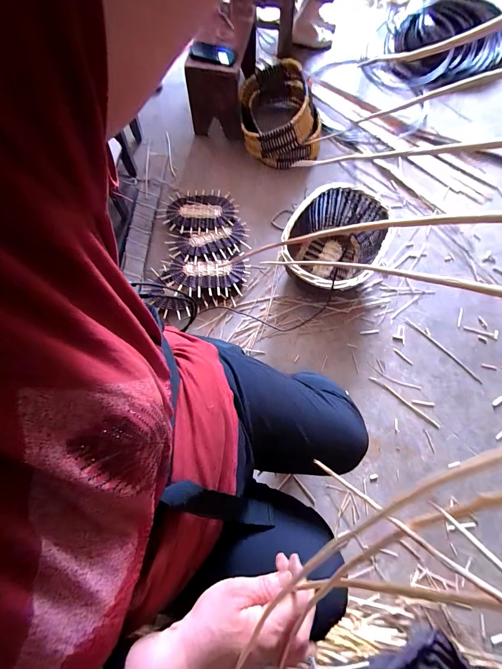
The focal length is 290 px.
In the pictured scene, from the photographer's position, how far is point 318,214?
43.45 inches

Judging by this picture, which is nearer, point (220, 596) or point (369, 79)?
point (220, 596)

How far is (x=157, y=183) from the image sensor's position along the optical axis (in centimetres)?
122.8

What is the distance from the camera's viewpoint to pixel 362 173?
125.4cm

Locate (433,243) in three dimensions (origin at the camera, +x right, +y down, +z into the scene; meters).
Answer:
(0.753, -0.377, 1.213)

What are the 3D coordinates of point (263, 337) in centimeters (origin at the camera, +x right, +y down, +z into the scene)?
(4.1, 1.0, 101.0)

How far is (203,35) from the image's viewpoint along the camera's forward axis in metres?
1.159

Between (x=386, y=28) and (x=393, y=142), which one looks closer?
(x=393, y=142)

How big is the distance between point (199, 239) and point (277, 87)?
82.1cm

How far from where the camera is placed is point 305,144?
1.187 meters

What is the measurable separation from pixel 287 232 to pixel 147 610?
92.6cm

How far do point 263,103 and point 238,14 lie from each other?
0.282 m

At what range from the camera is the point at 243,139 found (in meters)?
1.208

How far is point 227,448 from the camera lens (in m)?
0.389

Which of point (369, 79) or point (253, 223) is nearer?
point (253, 223)

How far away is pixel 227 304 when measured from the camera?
1.038 m

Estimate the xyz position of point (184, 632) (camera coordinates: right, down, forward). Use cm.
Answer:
(-6.2, 27.7, 27.4)

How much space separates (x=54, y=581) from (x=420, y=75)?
81.97 inches

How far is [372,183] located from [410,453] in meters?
1.060

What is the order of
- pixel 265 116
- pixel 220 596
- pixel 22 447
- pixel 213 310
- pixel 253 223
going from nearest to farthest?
pixel 22 447 → pixel 220 596 → pixel 213 310 → pixel 253 223 → pixel 265 116

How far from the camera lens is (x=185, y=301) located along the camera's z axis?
1.024 meters

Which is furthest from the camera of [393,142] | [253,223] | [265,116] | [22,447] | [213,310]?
[265,116]

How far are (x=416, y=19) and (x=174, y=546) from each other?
7.994ft
